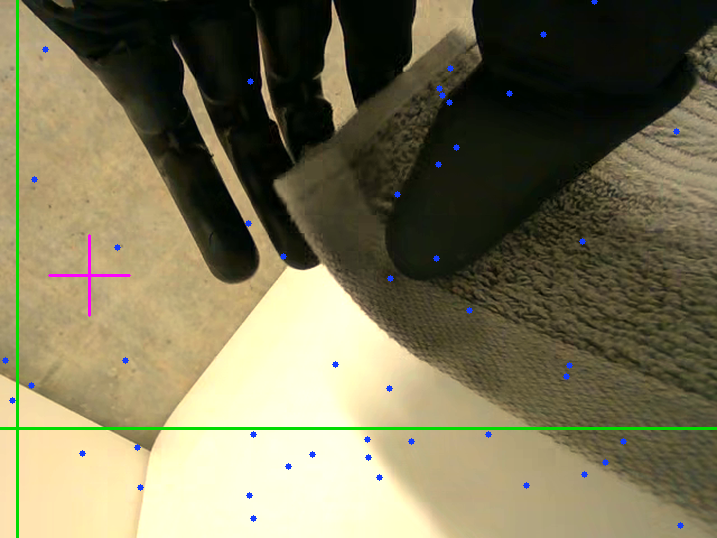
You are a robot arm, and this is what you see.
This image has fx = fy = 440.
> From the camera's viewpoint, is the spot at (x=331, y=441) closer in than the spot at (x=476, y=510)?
No.
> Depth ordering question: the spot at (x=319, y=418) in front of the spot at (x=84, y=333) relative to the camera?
Yes.
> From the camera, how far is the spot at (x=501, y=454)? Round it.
0.15 meters.
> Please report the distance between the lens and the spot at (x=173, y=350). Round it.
0.53 meters.
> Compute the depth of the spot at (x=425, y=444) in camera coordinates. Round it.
0.19 meters.
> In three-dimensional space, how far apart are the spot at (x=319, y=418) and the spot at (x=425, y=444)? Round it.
0.09 meters.
